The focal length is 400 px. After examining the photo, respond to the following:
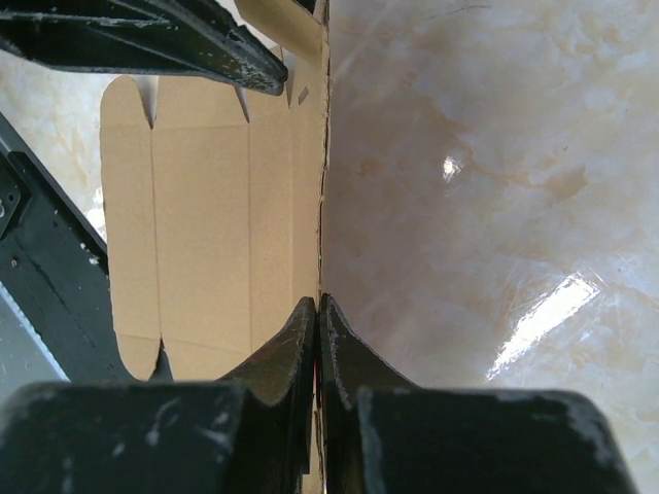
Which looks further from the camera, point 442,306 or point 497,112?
point 442,306

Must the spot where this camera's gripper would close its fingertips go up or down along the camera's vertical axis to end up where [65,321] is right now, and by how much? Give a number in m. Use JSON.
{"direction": "down", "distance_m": 0.048}

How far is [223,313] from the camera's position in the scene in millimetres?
308

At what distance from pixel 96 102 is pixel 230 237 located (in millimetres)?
177

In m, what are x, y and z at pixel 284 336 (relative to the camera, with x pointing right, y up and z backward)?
(-0.011, -0.022, -0.104)

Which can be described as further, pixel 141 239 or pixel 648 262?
pixel 141 239

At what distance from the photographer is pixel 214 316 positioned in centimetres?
31.2

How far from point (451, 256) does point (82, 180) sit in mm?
322

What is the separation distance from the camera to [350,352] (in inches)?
3.67

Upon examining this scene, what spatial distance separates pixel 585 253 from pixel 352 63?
17.6cm

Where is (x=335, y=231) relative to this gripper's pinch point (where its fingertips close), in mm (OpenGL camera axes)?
(8, 33, -122)

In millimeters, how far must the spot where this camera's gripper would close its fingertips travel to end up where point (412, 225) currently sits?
122

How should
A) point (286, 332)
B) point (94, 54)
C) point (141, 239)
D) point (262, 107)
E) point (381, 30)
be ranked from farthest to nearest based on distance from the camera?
point (141, 239)
point (262, 107)
point (381, 30)
point (94, 54)
point (286, 332)

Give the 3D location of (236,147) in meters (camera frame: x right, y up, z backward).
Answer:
(-0.065, 0.072, -0.283)

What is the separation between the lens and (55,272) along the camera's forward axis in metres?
0.381

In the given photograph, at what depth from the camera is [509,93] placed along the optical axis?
0.222m

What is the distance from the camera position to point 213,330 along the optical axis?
1.031ft

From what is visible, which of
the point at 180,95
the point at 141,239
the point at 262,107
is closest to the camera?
the point at 262,107

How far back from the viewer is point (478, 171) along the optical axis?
9.19 inches

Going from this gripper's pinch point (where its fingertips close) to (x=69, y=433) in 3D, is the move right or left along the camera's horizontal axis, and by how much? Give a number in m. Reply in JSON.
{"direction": "left", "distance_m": 0.016}

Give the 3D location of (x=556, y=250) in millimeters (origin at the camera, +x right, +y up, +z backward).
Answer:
(127, 0, -223)

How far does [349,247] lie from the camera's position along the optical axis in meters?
0.269

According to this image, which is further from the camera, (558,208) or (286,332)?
(558,208)

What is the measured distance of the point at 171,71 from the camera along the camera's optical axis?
0.134 m

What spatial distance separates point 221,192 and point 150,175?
0.226ft

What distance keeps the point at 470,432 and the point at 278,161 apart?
0.256 metres
